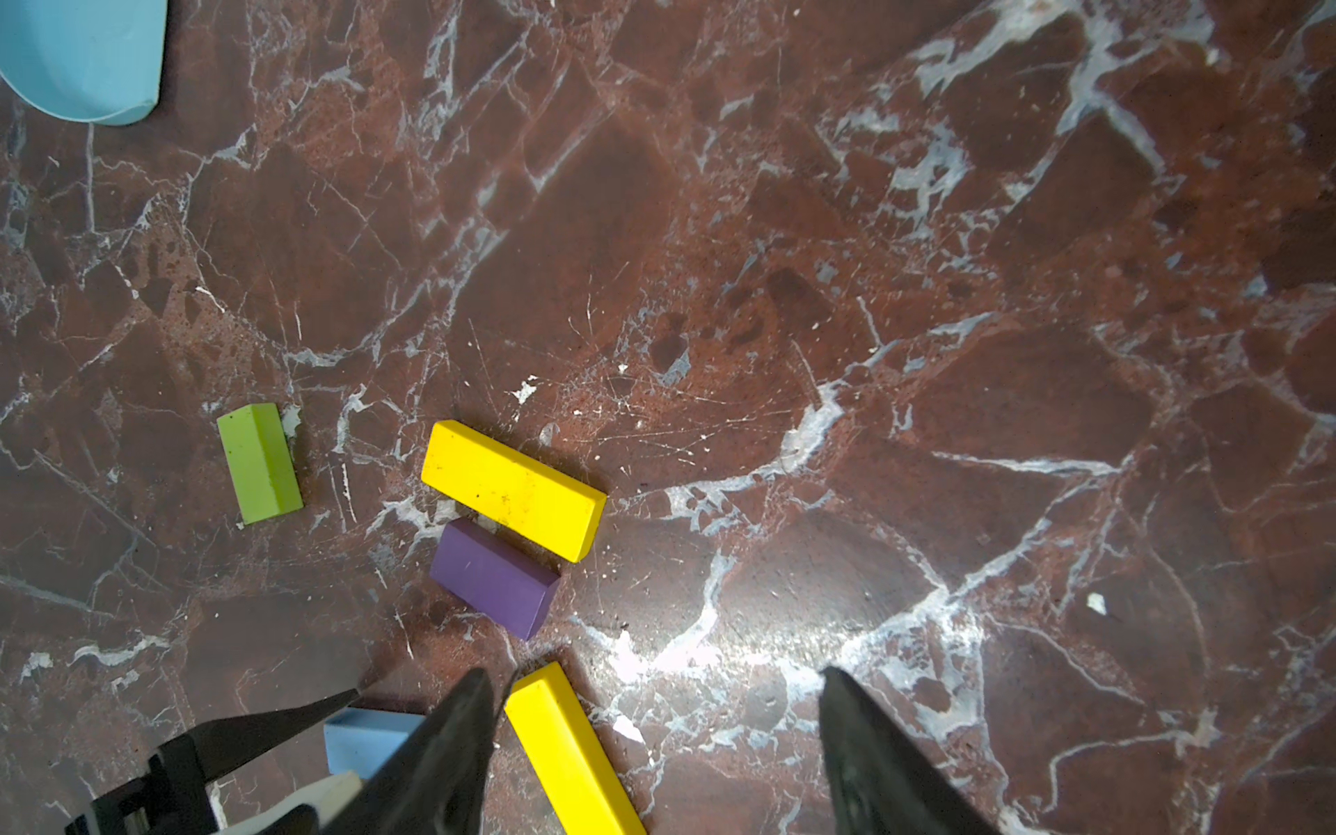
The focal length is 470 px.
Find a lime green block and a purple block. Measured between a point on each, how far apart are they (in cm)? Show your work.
Lime green block: at (248, 427), depth ≈ 26.5 cm
Purple block: at (503, 584), depth ≈ 22.7 cm
Difference across the image ≈ 17.1 cm
Depth difference = 26.5 − 22.7 = 3.8 cm
Total distance = √(difference across the image² + depth difference²) = √(17.1² + 3.8²) = 17.5 cm
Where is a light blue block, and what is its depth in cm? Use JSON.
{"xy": [364, 735], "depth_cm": 25.8}
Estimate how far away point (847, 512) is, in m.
0.193
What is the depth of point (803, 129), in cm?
18.7
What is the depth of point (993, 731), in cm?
18.4
